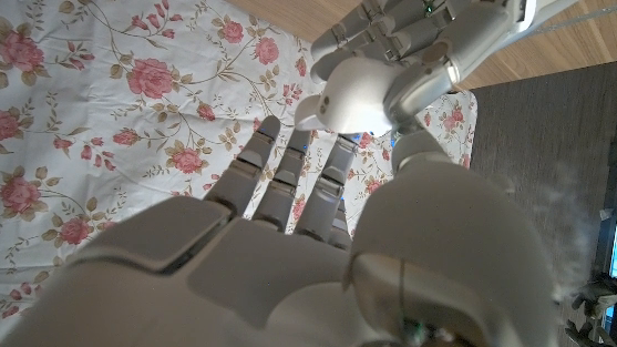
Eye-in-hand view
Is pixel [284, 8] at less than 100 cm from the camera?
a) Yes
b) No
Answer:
a
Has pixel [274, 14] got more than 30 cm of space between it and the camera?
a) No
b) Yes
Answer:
b
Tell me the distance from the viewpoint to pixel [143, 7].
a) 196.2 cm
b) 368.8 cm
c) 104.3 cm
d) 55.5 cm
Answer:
d
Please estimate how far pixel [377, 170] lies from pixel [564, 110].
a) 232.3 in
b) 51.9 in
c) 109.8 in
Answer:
b
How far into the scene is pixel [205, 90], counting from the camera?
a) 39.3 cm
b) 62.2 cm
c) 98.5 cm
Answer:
b
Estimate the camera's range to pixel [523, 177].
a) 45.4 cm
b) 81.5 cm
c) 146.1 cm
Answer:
c
